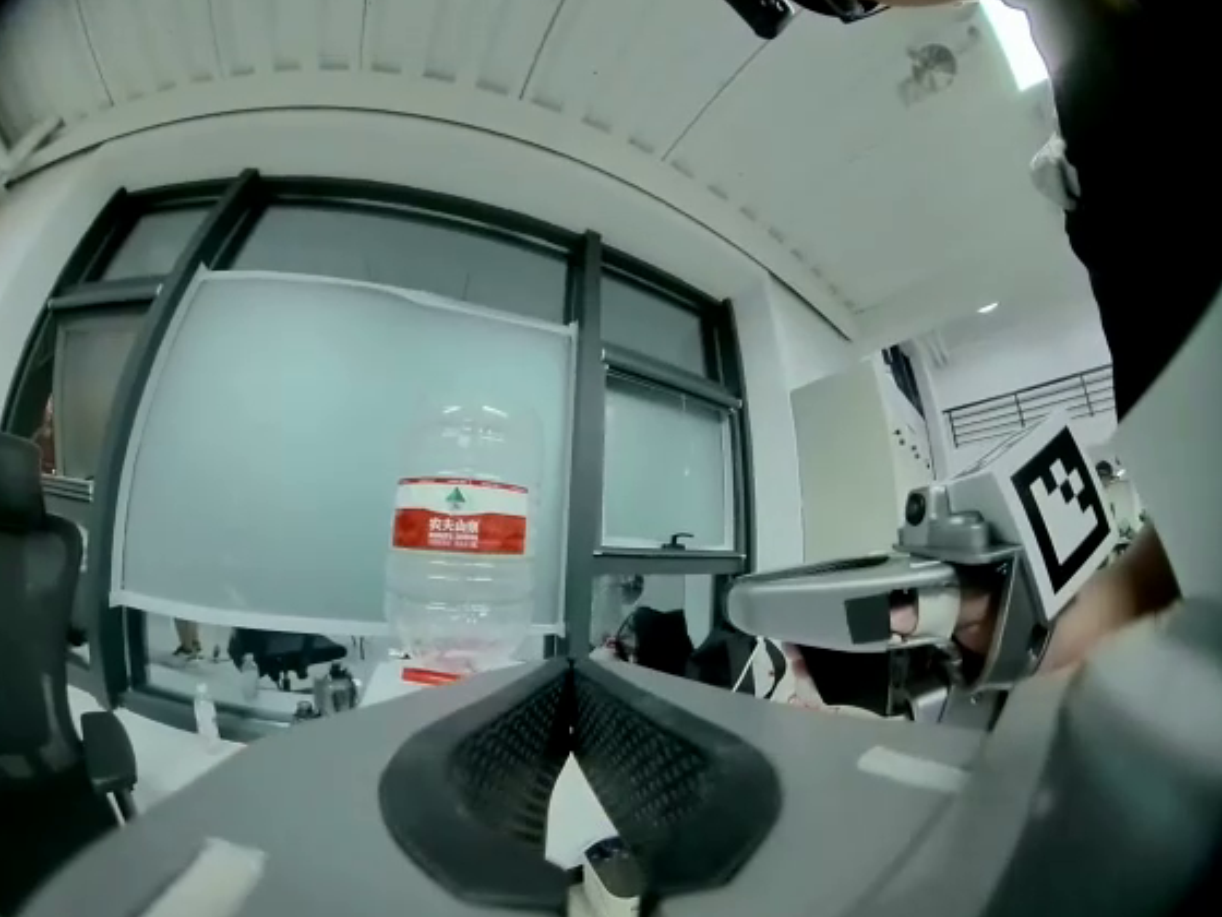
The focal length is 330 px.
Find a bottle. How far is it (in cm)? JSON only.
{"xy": [465, 494], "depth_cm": 42.1}
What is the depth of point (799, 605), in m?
0.123
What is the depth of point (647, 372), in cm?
130.2
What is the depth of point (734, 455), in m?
1.533
